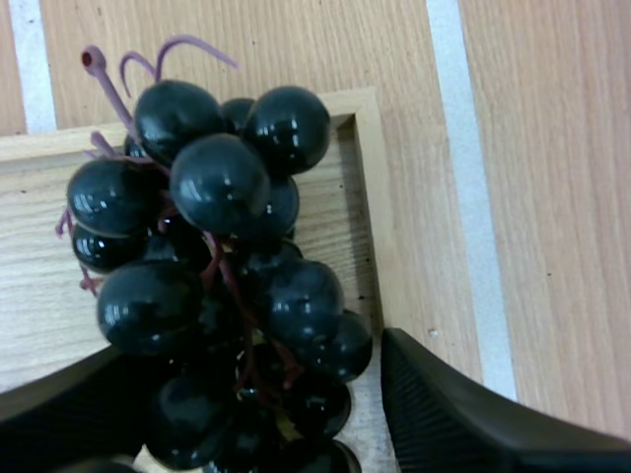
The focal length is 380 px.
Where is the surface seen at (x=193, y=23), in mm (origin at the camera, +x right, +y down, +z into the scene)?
(-49, -85, 148)

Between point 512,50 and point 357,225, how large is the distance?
90mm

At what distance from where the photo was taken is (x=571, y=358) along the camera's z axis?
0.145 metres

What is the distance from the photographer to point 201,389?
9.2 centimetres

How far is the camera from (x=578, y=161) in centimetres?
14.4

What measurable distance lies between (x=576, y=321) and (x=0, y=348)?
21.9 centimetres

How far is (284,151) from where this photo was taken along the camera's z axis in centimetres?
8.7

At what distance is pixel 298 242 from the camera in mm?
139

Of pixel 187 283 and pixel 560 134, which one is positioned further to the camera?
pixel 560 134

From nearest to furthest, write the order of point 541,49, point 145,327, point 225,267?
point 145,327 < point 225,267 < point 541,49

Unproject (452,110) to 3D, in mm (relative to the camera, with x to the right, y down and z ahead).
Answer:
(51, -50, 145)

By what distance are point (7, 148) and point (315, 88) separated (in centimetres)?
10.9

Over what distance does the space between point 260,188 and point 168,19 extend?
0.112m

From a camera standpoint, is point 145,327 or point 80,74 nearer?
point 145,327

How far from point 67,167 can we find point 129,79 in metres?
0.042

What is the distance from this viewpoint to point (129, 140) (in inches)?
4.37

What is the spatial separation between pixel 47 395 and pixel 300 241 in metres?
0.087

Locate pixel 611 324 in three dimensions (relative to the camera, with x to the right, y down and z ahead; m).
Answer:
(0.112, 0.032, 0.144)

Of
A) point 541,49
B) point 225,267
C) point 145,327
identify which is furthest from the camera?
point 541,49

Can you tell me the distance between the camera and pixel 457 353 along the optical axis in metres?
0.146

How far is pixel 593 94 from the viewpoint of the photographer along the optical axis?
144 millimetres

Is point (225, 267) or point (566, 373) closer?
point (225, 267)

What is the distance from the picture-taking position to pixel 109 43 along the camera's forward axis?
0.490 ft
